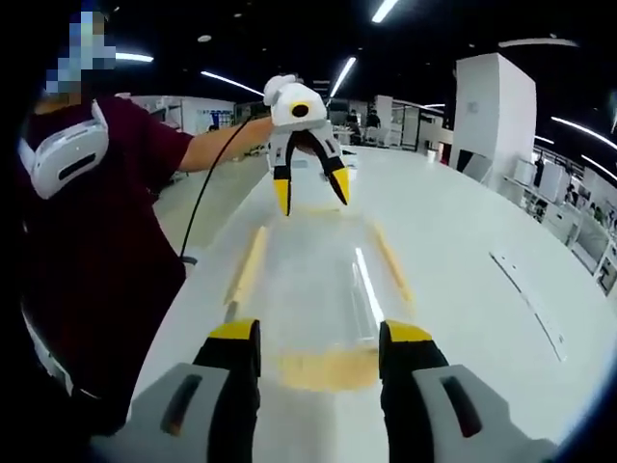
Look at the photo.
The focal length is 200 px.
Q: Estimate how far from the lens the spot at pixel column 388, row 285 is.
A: Approx. 0.277 metres.
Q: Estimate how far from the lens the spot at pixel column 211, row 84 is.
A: Approx. 3.999 metres.
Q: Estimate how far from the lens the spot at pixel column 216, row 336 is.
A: Approx. 0.080 metres.
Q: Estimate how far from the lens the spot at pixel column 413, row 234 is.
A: Approx. 0.401 metres.
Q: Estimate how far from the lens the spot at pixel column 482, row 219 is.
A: Approx. 0.489 metres.
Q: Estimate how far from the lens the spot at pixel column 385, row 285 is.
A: Approx. 0.277 metres.
